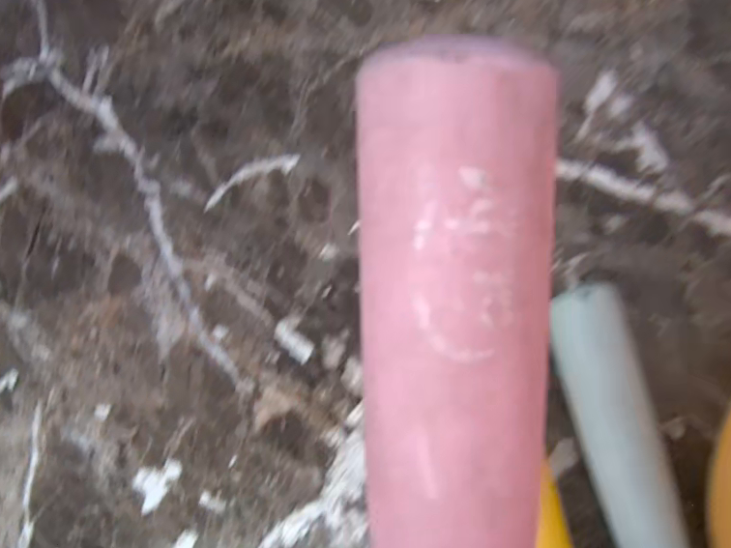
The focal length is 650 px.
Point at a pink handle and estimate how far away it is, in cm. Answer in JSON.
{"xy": [455, 101], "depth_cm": 5.9}
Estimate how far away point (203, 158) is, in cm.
27.5
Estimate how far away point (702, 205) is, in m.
0.23
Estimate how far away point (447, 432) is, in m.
0.07
